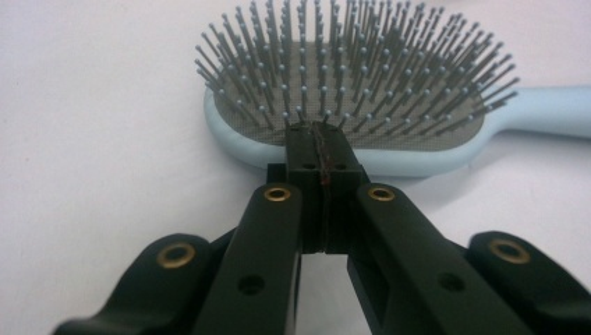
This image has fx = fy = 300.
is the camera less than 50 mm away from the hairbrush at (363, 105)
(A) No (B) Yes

A

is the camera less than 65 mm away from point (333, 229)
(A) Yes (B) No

B

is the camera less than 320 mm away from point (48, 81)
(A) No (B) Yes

B

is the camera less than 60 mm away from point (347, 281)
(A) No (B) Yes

A

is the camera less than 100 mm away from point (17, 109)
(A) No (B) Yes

A

